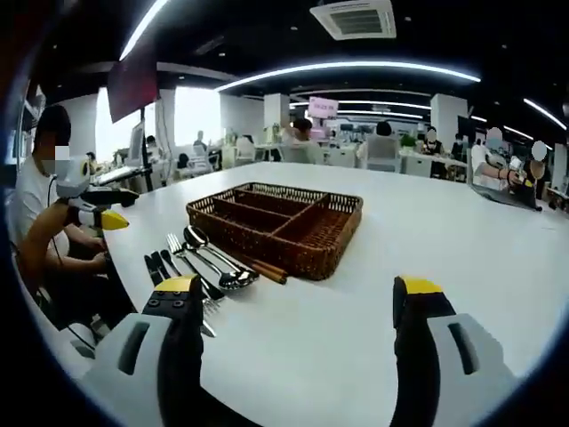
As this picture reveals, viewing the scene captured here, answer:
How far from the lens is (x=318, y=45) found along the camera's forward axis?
8.603ft

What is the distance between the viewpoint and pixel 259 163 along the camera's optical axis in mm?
1359

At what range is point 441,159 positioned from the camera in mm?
2101

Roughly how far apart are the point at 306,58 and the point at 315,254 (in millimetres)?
4213

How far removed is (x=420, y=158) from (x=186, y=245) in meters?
2.82

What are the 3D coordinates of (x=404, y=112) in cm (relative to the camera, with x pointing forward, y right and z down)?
(402.7, 302.9, -232.5)

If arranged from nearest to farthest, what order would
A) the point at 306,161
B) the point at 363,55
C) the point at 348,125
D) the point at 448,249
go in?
the point at 448,249 → the point at 306,161 → the point at 363,55 → the point at 348,125

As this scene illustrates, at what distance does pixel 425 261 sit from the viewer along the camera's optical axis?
260mm

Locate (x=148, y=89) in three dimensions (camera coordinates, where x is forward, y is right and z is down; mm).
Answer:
(568, -662, -507)

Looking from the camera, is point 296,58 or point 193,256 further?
point 296,58

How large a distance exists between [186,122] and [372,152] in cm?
414.6

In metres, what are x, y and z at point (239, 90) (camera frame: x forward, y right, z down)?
(4.781, -1.558, -3.224)

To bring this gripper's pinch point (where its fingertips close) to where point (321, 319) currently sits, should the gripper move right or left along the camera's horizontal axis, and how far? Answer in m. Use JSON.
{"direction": "right", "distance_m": 0.022}

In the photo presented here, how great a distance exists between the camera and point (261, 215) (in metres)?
0.38

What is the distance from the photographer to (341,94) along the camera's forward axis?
4607 millimetres

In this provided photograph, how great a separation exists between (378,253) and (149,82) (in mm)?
1053

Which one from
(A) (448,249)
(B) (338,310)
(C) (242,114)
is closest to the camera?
(B) (338,310)

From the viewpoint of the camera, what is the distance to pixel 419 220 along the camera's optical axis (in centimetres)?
42.0

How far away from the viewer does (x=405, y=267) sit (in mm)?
256

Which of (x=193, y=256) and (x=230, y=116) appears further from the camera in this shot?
(x=230, y=116)

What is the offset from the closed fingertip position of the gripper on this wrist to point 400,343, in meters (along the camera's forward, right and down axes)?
(-0.071, 0.039, 0.012)

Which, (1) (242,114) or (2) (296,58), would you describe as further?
(1) (242,114)

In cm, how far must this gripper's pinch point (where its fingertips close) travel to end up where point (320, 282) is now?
13.8

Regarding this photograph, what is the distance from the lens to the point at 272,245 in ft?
0.90

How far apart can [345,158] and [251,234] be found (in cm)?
259.0

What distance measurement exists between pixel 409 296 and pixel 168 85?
5.12 metres

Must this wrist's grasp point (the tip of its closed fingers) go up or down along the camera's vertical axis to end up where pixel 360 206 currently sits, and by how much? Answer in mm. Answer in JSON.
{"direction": "up", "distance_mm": 39}
